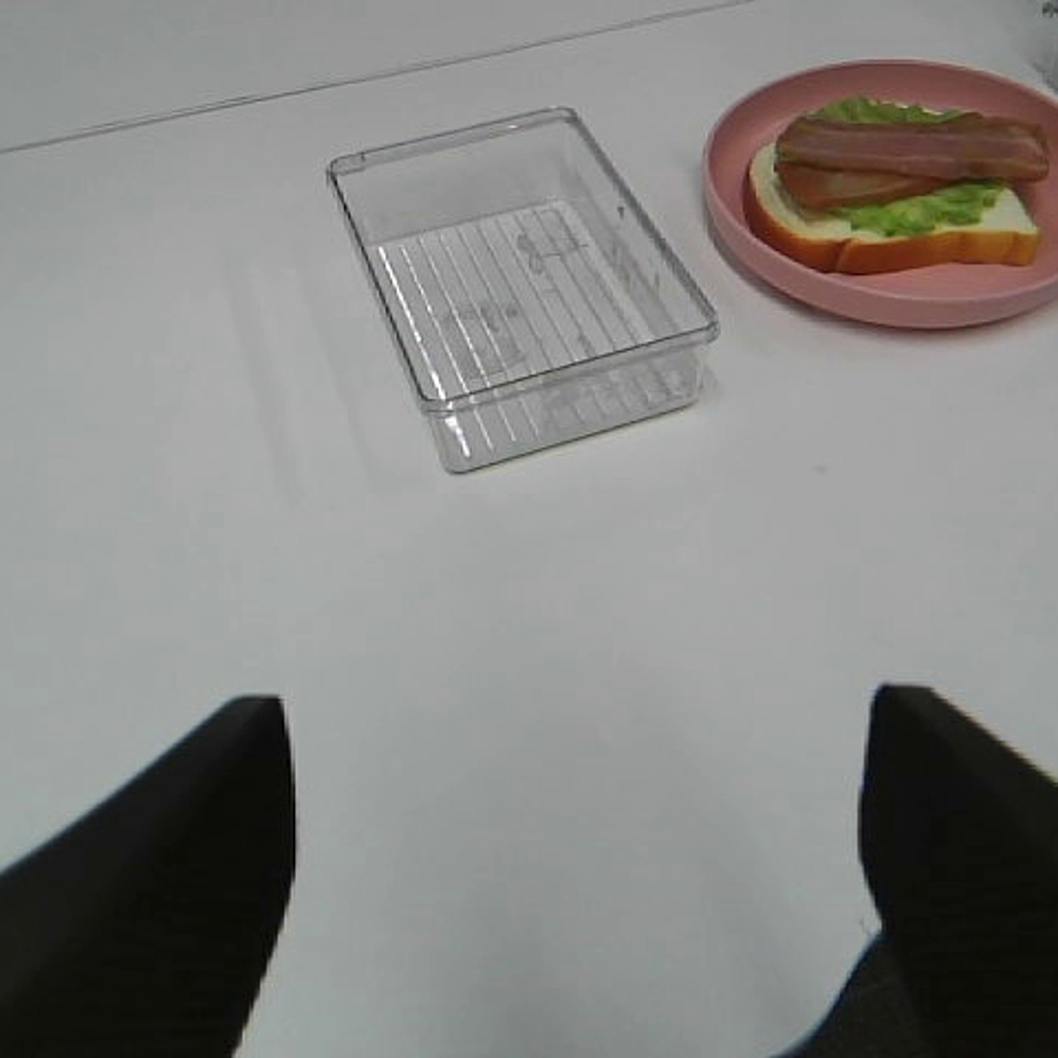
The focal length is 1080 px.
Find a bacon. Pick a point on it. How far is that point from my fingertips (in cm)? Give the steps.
Where the fingertips would meet: pixel (573, 766), depth ≈ 12.1 cm
Bacon: pixel (970, 144), depth ≈ 56.2 cm
Ahead = object depth - fingertip depth = 56.2 - 12.1 = 44.1 cm
Right of the fingertips ≈ 20.4 cm
Down from the fingertips ≈ -20.4 cm
Straight-line distance = sqrt(ahead^2 + right^2 + down^2) = sqrt(44.1^2 + 20.4^2 + (-20.4)^2) = 52.7 cm
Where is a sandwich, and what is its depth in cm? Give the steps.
Location: (873, 186)
Opposite edges: (747, 172), (1025, 207)
Span in pixels = sqrt((1025 - 747)^2 + (207 - 172)^2) = 280 px
Actual span ≈ 14.0 cm
Distance = focal length * actual span / span in pixels = 1080 * 14.0 / 280 = 54.0 cm
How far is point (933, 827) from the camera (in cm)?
10.1
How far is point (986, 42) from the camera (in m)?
0.70
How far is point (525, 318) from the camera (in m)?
0.54
